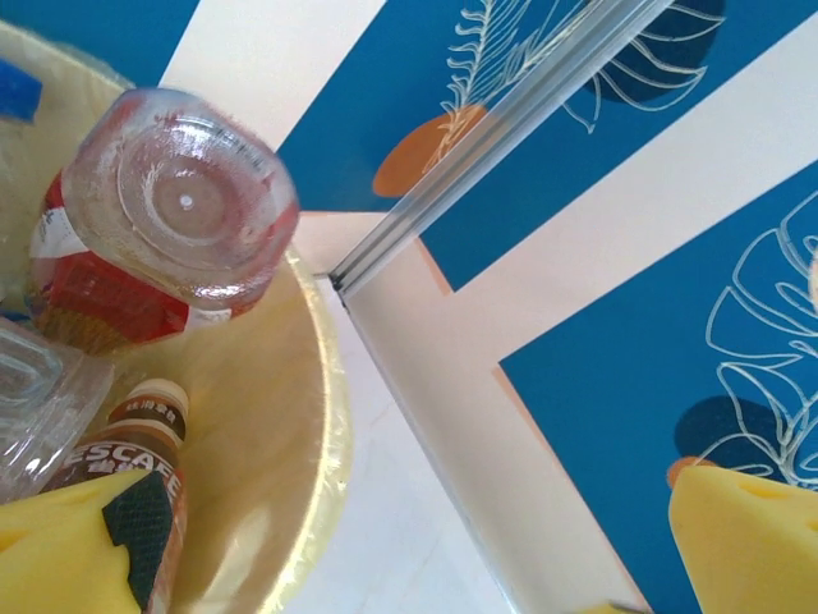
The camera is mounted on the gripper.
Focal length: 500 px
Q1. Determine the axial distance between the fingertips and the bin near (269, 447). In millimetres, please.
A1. 95

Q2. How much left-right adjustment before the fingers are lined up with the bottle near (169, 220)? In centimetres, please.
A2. left 7.2

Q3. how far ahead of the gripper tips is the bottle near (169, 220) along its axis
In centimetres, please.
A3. 7.2

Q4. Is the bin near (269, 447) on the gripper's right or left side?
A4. left

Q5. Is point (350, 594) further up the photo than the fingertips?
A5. no

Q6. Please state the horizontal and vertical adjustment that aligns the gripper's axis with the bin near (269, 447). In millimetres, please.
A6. left 61 / down 73

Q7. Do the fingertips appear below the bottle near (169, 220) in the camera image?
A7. yes

